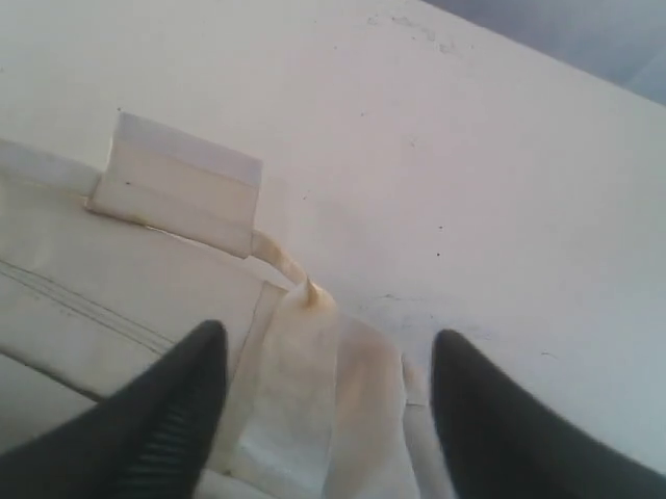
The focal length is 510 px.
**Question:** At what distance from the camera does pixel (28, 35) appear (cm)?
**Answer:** 46 centimeters

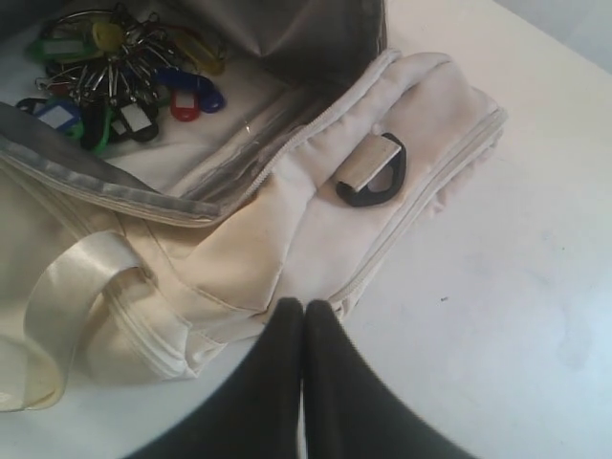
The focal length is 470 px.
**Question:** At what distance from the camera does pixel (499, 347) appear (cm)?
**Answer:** 40 centimeters

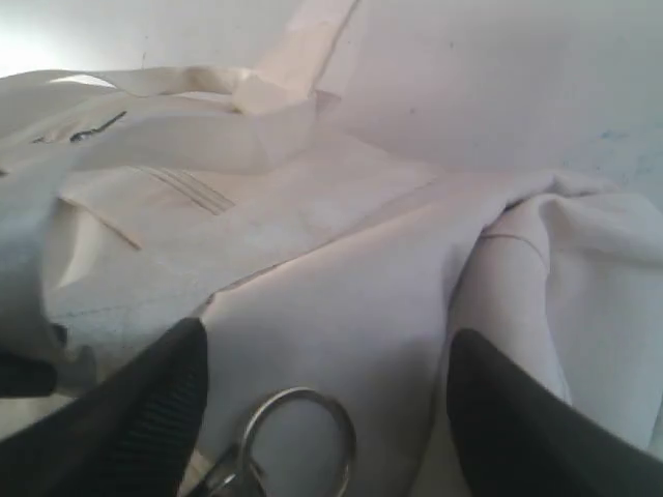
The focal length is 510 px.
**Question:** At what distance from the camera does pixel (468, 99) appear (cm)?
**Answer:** 30 centimeters

